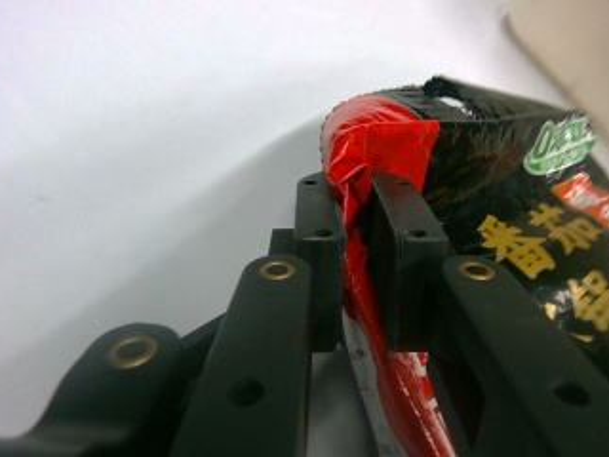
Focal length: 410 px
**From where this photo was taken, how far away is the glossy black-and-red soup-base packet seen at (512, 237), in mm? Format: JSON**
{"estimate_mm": 119}

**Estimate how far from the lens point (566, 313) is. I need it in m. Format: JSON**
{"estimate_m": 0.103}

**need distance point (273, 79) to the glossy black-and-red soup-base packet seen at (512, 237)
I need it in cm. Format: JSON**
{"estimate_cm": 10.1}

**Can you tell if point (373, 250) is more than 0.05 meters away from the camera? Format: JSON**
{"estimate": true}

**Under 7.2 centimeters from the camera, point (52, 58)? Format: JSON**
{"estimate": false}

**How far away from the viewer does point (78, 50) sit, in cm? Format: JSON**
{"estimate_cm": 13.7}

